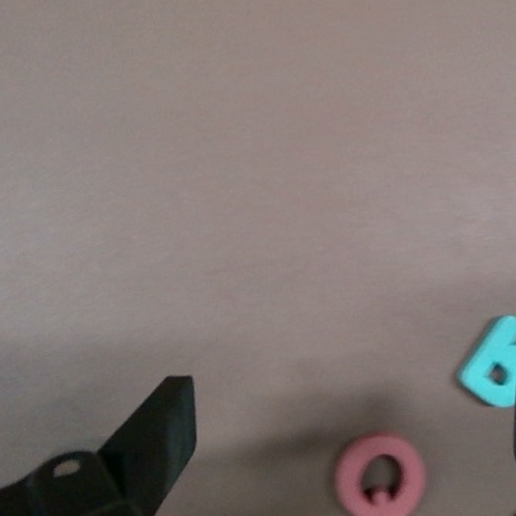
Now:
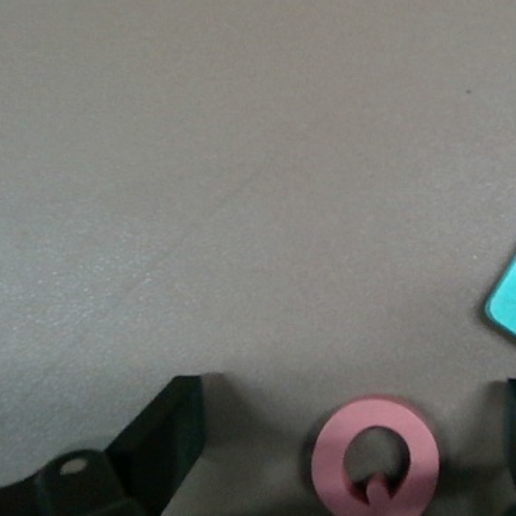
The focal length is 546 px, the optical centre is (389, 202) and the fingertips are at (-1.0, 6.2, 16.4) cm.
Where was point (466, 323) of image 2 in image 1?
[444, 385]
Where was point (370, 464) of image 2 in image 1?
[377, 480]
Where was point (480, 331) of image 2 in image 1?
[454, 391]
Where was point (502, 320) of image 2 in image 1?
[470, 385]
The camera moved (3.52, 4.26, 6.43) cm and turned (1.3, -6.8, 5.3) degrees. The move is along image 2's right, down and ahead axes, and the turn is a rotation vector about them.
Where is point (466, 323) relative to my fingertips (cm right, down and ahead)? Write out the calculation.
Same point in image 1: (444, 385)
Lens distortion: small
With the camera's turn undone = (444, 385) rotated by (-1.3, 6.8, -5.3) degrees = (529, 394)
Shift in y = 394 - 323 = 71 px
Pixels from centre = 394 - 202 = 192 px
Depth = (focal length · move down - pixels from centre · move ahead) / shift = (546 · 4.26 - 192 · 6.43) / 71 = (2325.96 - 1234.56) / 71 = 1091.4 / 71 = 15.4 cm
Right of the camera = (x - centre x) · depth / focal length = (466 - 389) · 15.4 / 546 = 2.2 cm
Down from the camera = (y - centre y) · depth / focal length = (323 - 202) · 15.4 / 546 = 3.4 cm
From the fingertips = (right, down, depth) - fingertips = (2.2, 3.4, 15.4) - (-1.0, 6.2, 16.4) = (3.2, -2.8, -1.0) cm
Is that point where the fingertips would close? no
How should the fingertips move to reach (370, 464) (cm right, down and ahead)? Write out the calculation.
Same point in image 1: (377, 480)
Lens distortion: small
With the camera's turn undone = (377, 480) rotated by (-1.3, 6.8, -5.3) degrees = (469, 495)
Shift in x = 469 - 370 = 99 px
Pixels from centre = 469 - 389 = 80 px
Depth = (focal length · move right - pixels from centre · move ahead) / shift = (546 · 3.52 - 80 · 6.43) / 99 = (1921.92 - 514.4) / 99 = 1407.52 / 99 = 14.2 cm
Right of the camera = (x - centre x) · depth / focal length = (370 - 389) · 14.2 / 546 = -0.5 cm
Down from the camera = (y - centre y) · depth / focal length = (464 - 202) · 14.2 / 546 = 6.8 cm
From the fingertips = (right, down, depth) - fingertips = (-0.5, 6.8, 14.2) - (-1.0, 6.2, 16.4) = (0.5, 0.6, -2.2) cm
Is that point where the fingertips would close? yes
